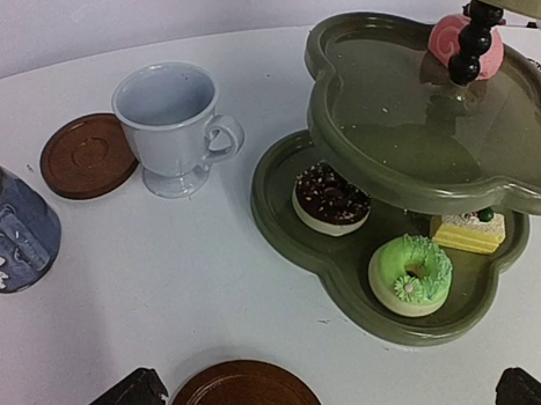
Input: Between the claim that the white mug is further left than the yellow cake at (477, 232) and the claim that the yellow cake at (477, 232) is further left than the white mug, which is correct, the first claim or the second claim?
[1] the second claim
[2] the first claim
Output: [2] the first claim
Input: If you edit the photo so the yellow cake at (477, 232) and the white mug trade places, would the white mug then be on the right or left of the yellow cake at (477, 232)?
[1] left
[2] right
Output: [2] right
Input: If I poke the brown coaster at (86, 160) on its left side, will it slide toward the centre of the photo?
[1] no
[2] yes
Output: [2] yes
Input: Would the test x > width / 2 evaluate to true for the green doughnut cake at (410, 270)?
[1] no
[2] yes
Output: [2] yes
